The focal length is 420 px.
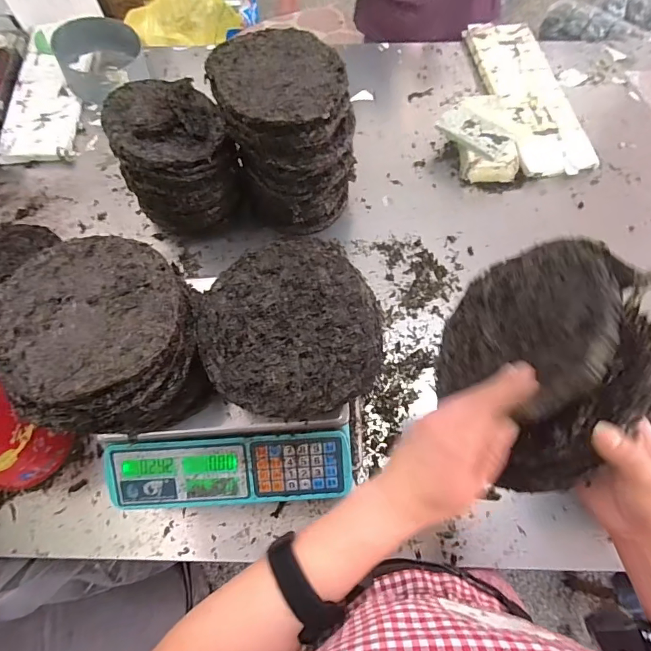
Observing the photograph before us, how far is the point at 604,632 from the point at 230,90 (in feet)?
2.398

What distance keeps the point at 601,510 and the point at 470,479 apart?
0.447ft

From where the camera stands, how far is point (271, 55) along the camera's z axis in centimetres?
64.5

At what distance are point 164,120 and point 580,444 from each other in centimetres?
70.3

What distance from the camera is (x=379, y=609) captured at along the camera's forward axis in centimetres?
26.8

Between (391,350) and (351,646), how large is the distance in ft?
1.761

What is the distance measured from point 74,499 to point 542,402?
677 mm

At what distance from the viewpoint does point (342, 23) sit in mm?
1244

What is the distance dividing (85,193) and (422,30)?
119.8cm

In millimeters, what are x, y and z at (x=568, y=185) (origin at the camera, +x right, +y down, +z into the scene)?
(506, -292, 872)

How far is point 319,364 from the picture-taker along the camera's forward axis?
0.448 metres

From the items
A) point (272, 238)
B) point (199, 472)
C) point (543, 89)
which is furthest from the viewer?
point (543, 89)

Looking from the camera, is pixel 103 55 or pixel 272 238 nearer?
pixel 272 238

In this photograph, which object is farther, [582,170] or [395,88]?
[395,88]

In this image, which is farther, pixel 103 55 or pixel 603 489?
pixel 103 55

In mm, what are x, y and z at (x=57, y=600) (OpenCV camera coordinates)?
(-452, 464, 705)

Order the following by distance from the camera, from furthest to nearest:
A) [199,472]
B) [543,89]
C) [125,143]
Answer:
[543,89] → [125,143] → [199,472]

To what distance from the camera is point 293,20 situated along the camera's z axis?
4.096 feet

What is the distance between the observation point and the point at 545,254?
0.381m

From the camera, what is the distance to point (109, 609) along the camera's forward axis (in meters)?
0.834

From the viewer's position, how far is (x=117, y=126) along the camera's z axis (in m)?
0.645

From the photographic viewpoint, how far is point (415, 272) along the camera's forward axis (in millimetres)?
796

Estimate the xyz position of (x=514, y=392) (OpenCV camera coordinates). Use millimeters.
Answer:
(141, 50, 312)
